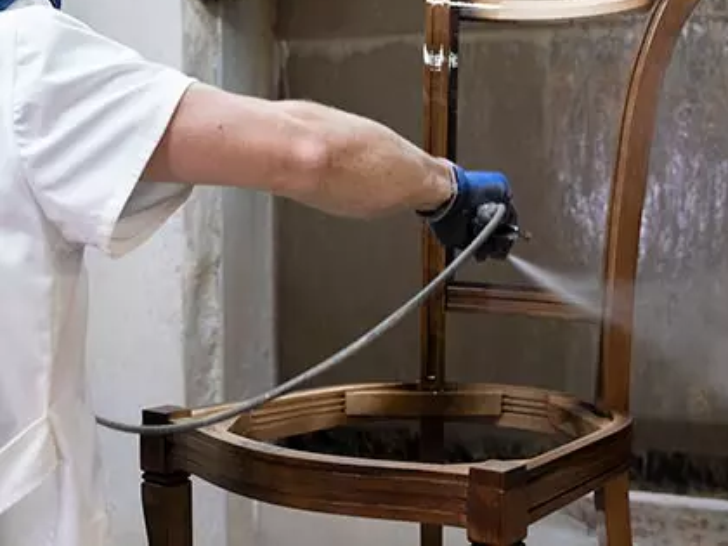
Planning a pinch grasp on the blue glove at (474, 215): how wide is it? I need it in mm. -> 105
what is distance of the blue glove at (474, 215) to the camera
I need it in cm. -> 217.1
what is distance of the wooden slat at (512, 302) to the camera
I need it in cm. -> 245.0
